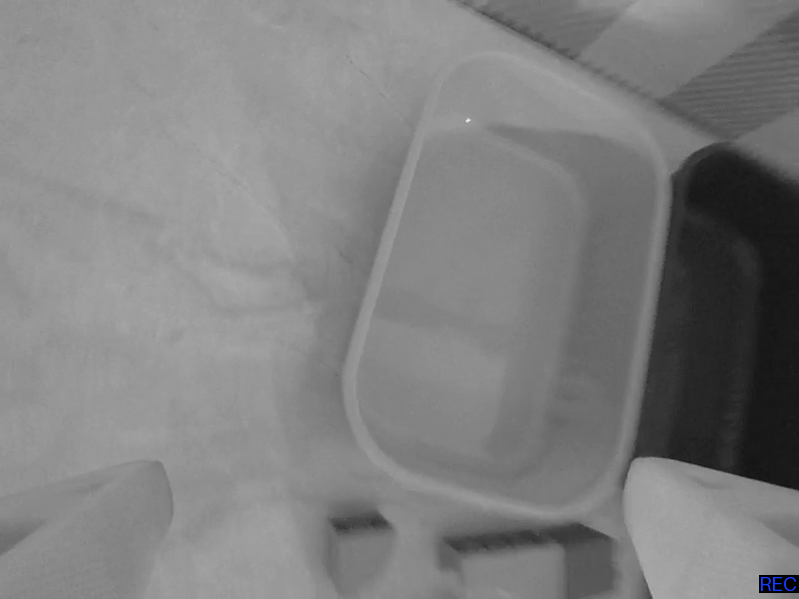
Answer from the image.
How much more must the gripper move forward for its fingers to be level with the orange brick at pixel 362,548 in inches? about 3.9 inches
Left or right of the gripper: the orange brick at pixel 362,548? left
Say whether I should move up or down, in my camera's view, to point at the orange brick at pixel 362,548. down
